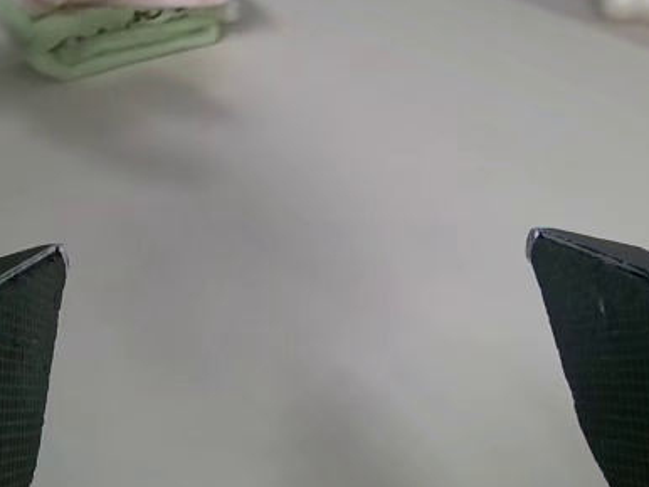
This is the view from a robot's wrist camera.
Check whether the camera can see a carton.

nope

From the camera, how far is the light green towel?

about 442 mm

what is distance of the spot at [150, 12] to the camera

about 453 mm

